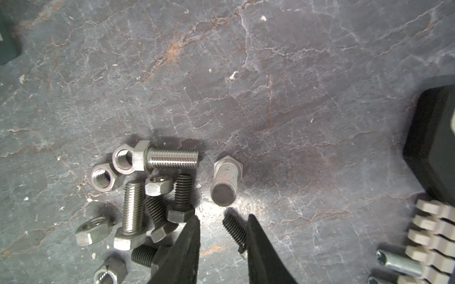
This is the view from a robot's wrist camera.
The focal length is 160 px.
**Question:** How far off are the gripper fingertips from the silver bolt @ <400, 263>?
**Answer:** roughly 14.6 centimeters

